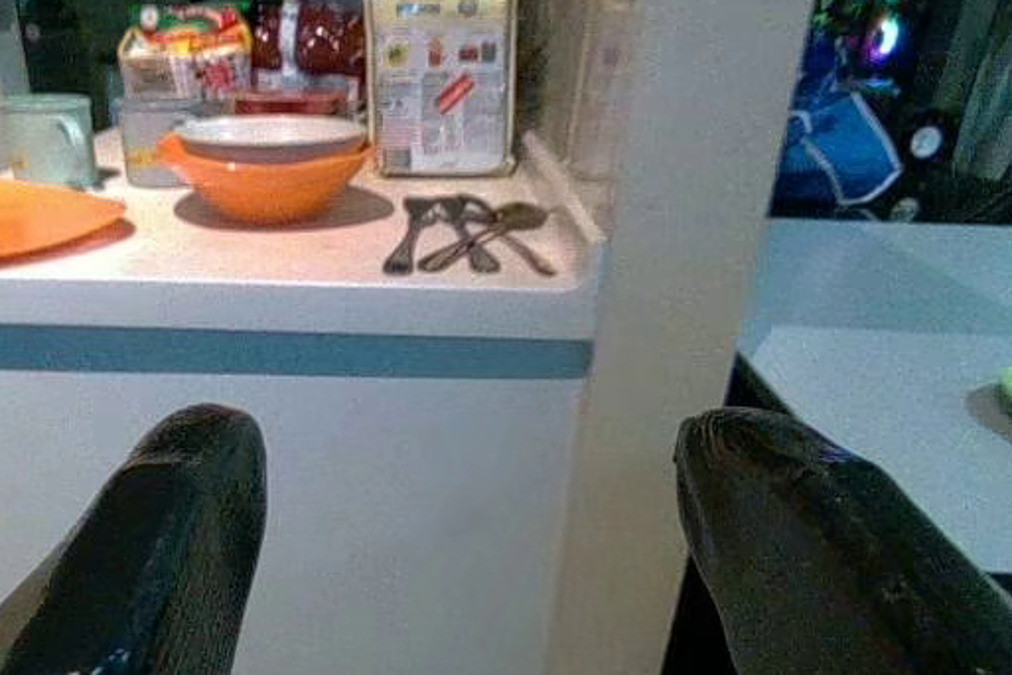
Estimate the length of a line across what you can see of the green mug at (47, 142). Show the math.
Real size ≈ 7.5 cm
Endpoints: (8, 142), (91, 142)
Size in pixels = 91 - 8 = 83 px
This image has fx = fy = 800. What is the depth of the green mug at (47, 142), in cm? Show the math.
Distance from the camera = focal length × real size / size in pixels = 800 × 7.5 / 83 = 72.3 cm
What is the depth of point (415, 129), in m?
0.811
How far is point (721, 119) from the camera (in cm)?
46.2
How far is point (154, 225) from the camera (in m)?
0.655
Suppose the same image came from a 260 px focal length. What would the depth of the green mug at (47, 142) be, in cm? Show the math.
Distance from the camera = focal length × real size / size in pixels = 260 × 7.5 / 83 = 23.5 cm
